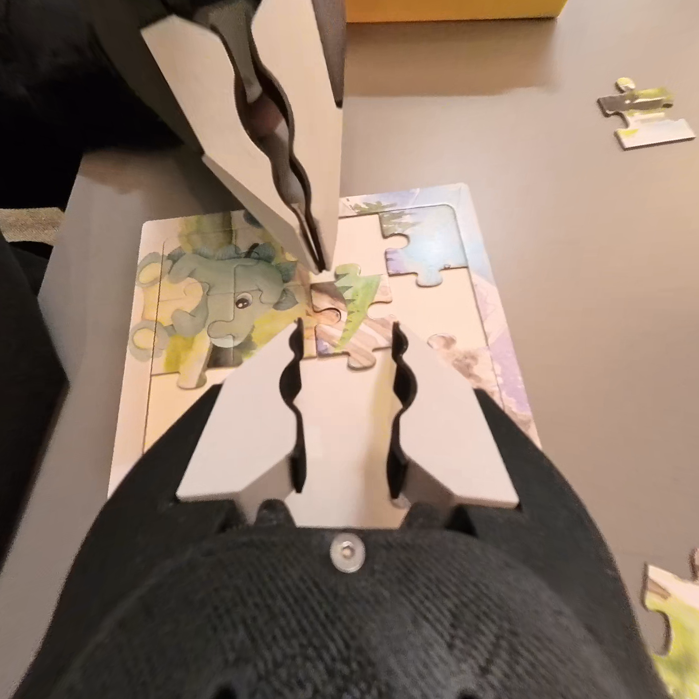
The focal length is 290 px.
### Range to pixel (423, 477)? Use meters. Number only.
0.068

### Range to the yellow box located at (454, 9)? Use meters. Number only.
0.230

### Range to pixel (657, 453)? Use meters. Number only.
0.140

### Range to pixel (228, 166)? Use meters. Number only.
0.118

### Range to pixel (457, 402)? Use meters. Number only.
0.086

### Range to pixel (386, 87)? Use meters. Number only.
0.222

